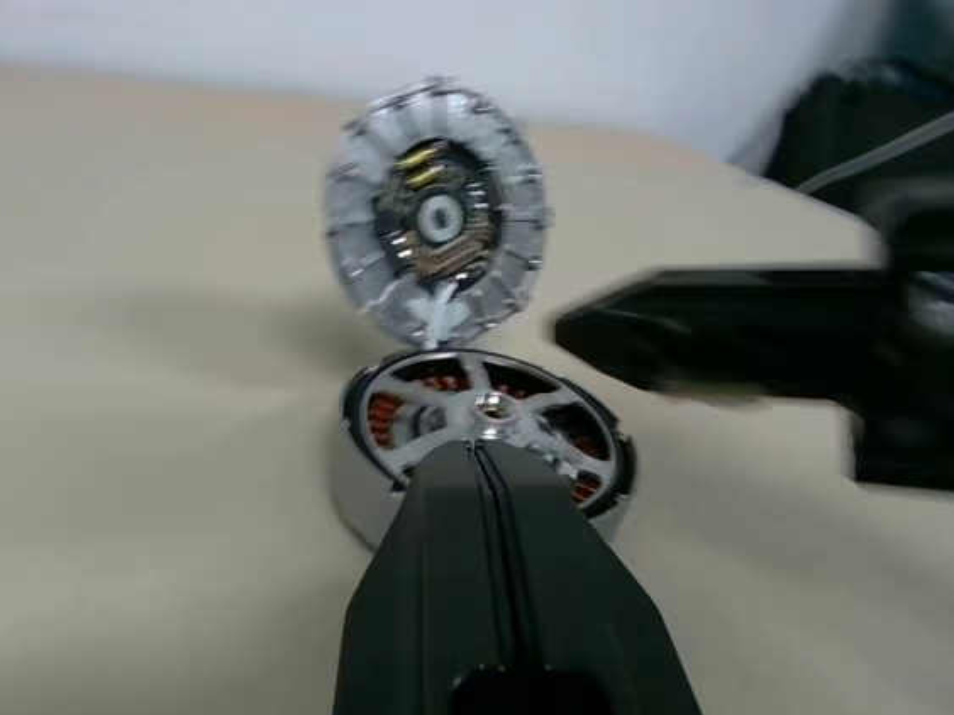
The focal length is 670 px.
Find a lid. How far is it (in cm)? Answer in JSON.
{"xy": [438, 212], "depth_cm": 23.6}
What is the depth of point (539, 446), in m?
0.20
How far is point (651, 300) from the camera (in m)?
0.16
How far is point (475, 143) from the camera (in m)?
0.23
